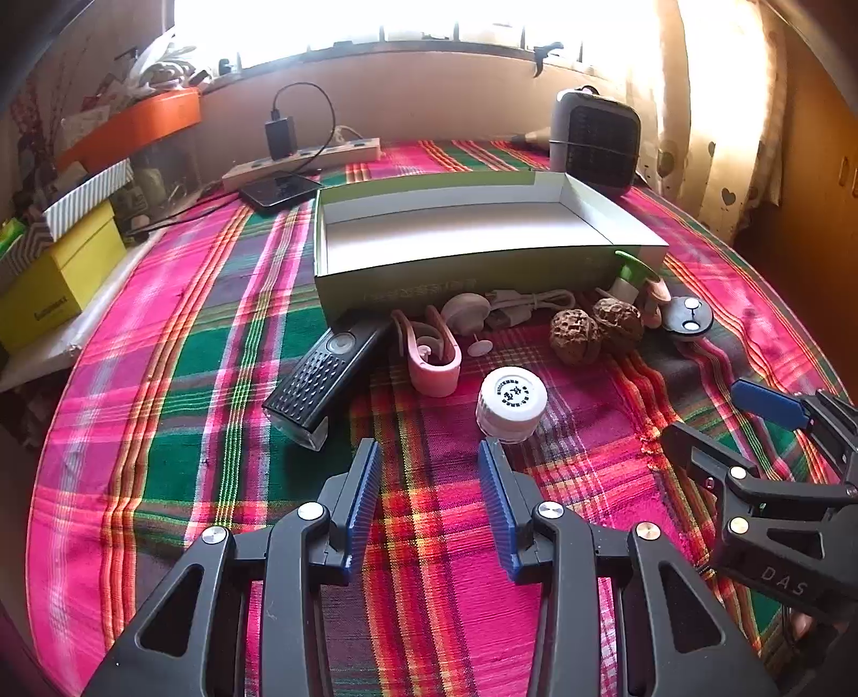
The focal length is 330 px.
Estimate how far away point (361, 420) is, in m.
0.14
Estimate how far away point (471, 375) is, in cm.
15.5
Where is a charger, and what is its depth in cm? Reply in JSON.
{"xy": [281, 138], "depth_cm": 38.1}
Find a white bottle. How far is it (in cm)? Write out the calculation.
Position in the image: (512, 402)
Opposite edges: (479, 391), (541, 417)
Size in pixels = √((541 − 479)² + (417 − 391)²) = 67 px
Actual size ≈ 2.6 cm
Depth = focal length × actual size ÷ size in pixels = 330 × 2.6 ÷ 67 = 12.8 cm
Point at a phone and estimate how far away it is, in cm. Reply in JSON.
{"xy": [282, 191], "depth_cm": 32.5}
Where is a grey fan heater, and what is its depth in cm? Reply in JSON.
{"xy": [598, 142], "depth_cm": 29.0}
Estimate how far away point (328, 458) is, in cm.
12.8
